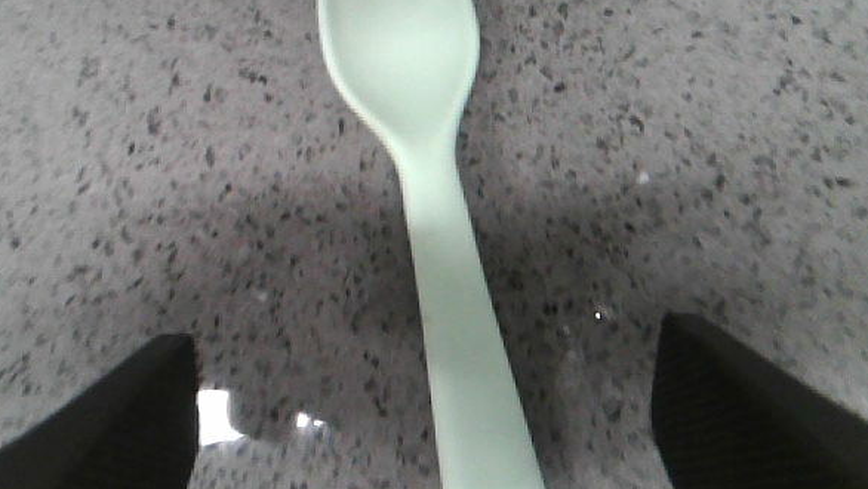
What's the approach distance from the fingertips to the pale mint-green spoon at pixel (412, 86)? 48 mm
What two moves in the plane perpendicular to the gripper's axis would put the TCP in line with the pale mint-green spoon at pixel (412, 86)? Left: 2 mm and up: 36 mm
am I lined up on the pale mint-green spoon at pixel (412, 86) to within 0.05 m Yes
